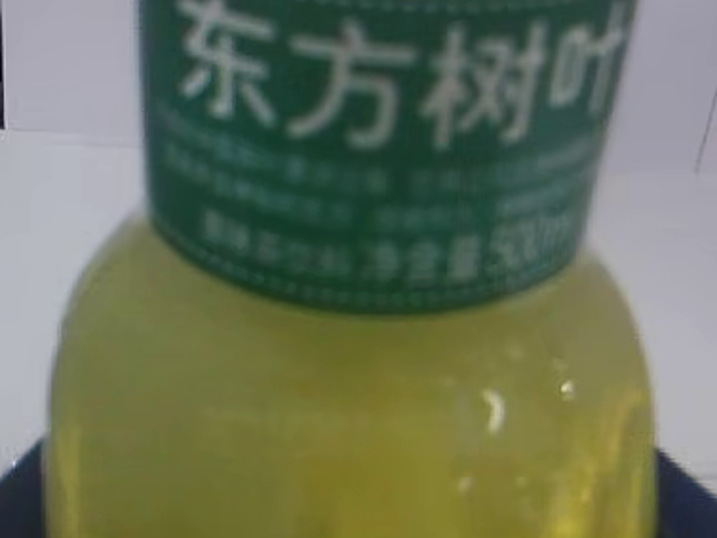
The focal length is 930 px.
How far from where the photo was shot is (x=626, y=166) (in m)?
1.113

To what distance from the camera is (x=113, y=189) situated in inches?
33.53

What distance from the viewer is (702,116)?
111.8cm

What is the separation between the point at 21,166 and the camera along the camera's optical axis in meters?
0.884

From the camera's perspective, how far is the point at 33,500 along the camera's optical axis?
3.52 inches

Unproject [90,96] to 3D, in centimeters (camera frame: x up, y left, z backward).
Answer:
(18.2, 28.2, -96.6)

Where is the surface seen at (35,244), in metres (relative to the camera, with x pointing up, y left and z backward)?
(0.019, 0.252, -0.723)

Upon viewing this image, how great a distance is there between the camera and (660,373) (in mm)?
645

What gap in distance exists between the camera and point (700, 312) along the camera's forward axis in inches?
29.22

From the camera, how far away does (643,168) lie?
3.613 feet

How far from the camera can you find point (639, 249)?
33.53 inches

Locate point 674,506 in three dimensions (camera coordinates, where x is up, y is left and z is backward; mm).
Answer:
(-22, -29, -91)
